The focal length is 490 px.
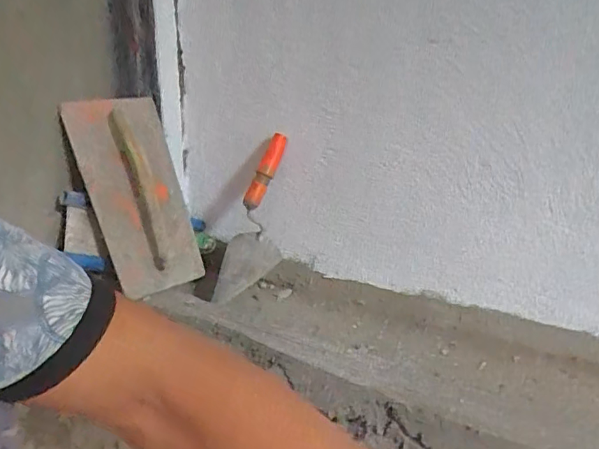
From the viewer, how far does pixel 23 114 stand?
0.73 m

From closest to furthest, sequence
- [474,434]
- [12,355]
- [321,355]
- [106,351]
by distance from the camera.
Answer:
[12,355], [106,351], [474,434], [321,355]

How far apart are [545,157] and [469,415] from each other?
15.51 inches

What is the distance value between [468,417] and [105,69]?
71.3 cm

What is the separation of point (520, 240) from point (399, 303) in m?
0.23

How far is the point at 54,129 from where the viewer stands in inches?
29.13

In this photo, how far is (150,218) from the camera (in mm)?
774

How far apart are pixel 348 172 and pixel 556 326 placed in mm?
416

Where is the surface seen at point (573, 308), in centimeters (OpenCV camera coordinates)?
(42.7, 13.1, 76.5)

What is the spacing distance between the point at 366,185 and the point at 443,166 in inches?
5.33

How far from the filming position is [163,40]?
0.79 metres

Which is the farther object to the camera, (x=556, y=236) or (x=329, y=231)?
(x=329, y=231)

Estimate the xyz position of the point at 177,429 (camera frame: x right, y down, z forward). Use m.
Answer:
(-0.064, 0.108, 0.258)

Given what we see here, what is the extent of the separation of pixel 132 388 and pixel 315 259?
26.56 inches

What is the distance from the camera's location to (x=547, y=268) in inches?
30.12

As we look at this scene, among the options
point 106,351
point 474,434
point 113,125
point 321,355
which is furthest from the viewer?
point 113,125

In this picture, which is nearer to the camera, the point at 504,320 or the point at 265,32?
the point at 265,32

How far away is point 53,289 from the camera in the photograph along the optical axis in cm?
23.0

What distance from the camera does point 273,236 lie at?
932mm

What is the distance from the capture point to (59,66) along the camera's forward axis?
72.0 cm

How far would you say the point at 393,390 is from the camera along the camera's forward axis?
0.63m

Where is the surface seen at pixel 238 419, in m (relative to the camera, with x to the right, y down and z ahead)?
(-0.032, 0.103, 0.259)
